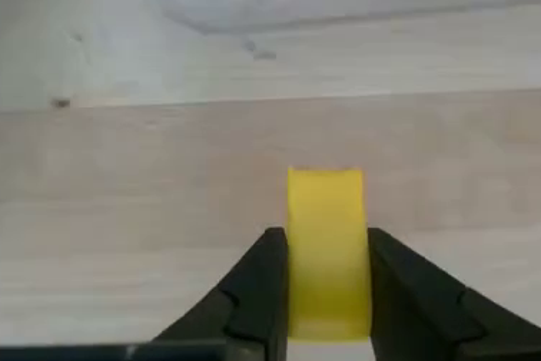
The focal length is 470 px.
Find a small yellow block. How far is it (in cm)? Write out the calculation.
Position in the image: (325, 228)
Edge pixels: (326, 171), (330, 340)
Apparent size = √((330 - 326)² + (340 - 171)²) = 169 px
Actual size ≈ 3.6 cm
Distance from the camera = focal length × actual size / apparent size = 470 × 3.6 / 169 = 10.0 cm
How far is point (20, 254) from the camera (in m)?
0.144
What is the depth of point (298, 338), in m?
0.093
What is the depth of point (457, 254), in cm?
15.6
